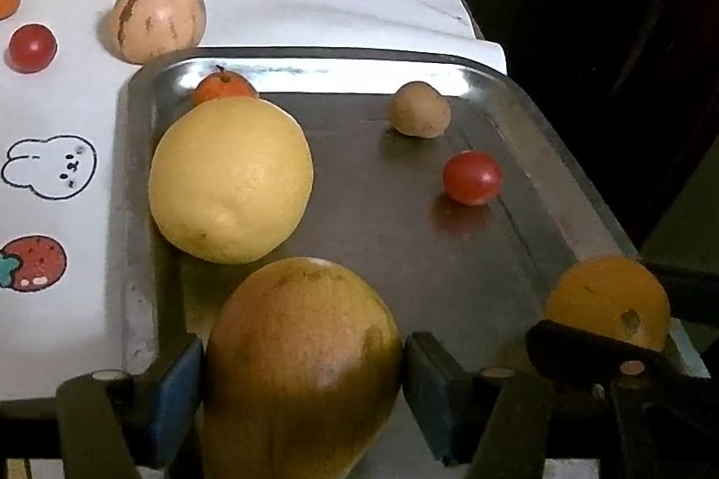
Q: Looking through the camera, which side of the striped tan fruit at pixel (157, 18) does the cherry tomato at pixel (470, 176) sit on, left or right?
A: right
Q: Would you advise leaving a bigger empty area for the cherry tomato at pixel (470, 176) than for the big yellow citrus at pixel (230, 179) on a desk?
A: no
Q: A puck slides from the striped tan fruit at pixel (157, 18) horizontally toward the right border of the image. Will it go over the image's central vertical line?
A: yes
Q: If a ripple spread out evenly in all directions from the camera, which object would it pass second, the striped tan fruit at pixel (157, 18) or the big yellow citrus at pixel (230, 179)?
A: the striped tan fruit
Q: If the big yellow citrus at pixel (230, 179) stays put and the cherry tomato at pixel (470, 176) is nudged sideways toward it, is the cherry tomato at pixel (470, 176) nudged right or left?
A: left
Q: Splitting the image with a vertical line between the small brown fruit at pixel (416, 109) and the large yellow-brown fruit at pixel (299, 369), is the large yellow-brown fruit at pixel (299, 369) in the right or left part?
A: left
